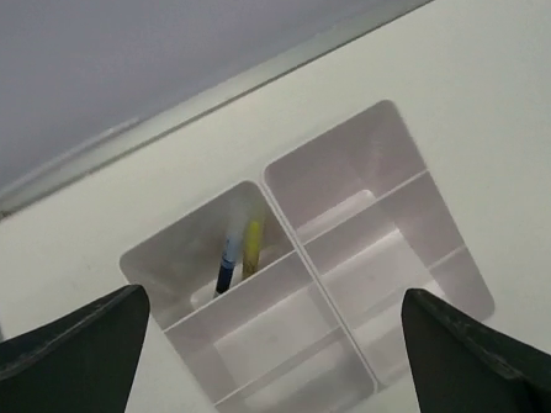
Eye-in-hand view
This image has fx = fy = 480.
Query: Grasp planning: width of the white organizer tray?
Result: 19.5cm.
Query: The white organizer tray is how far from the camera?
Result: 38.2cm.
